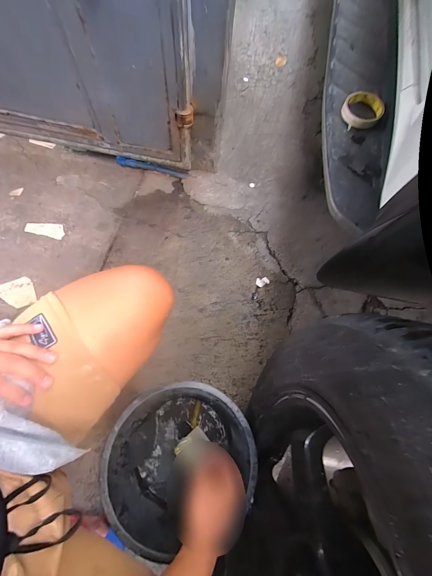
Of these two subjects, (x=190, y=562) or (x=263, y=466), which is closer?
(x=190, y=562)

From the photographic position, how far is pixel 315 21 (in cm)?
125.3

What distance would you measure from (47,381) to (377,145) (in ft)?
2.47

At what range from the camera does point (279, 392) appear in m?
0.46

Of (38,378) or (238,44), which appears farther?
(238,44)

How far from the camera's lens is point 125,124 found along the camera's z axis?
859mm

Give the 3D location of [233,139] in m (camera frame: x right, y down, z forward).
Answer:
(0.067, -0.573, 1.045)

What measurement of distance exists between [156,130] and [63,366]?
774mm

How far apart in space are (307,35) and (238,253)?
113.7 centimetres

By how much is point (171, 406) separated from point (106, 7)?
0.93 m

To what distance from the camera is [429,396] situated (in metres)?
0.18

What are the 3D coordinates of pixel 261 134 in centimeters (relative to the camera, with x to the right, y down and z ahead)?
(18.2, -61.7, 109.1)

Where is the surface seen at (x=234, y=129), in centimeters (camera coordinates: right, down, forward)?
(7.4, -62.4, 106.6)

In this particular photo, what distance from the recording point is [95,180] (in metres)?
1.00

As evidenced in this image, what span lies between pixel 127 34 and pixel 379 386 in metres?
0.89

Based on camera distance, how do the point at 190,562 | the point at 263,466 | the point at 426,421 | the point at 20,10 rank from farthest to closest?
the point at 20,10 > the point at 263,466 > the point at 190,562 > the point at 426,421

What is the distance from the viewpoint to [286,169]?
1053 millimetres

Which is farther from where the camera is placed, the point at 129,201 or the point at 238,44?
the point at 238,44

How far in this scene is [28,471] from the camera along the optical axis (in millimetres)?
325

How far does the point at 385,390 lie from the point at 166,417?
1.871ft

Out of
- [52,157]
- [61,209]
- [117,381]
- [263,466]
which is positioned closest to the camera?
[117,381]

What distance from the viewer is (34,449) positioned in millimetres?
327

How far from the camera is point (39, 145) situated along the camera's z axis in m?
1.04
